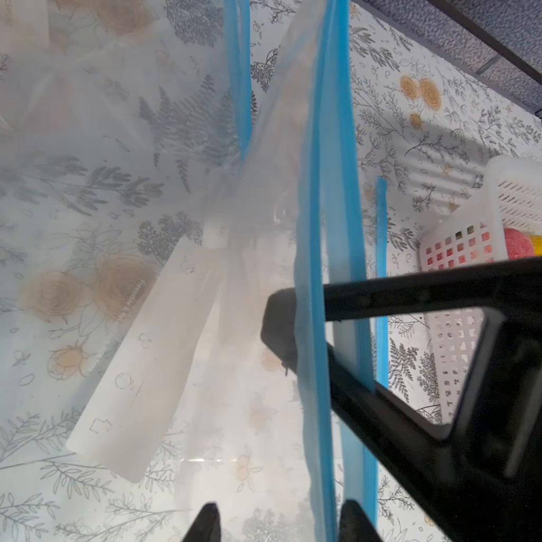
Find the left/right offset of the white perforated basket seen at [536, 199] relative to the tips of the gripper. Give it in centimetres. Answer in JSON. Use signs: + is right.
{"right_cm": 26.7}

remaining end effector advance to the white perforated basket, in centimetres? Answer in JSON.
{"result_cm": 31.2}

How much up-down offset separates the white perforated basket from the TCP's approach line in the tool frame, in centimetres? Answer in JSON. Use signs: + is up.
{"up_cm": 2.2}

